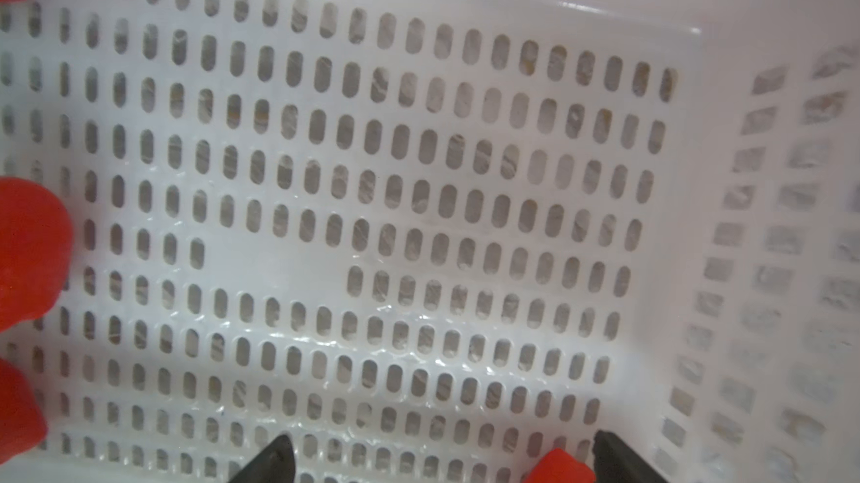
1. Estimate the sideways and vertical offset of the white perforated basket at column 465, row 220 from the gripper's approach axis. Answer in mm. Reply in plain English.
The in-plane displacement from the gripper axis to the white perforated basket at column 465, row 220 amounts to 5 millimeters right and 46 millimeters up.
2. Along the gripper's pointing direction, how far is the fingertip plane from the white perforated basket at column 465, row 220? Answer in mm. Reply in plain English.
Ignoring sideways offset, the white perforated basket at column 465, row 220 is ahead of the fingertips along the tool axis by 57 millimeters.
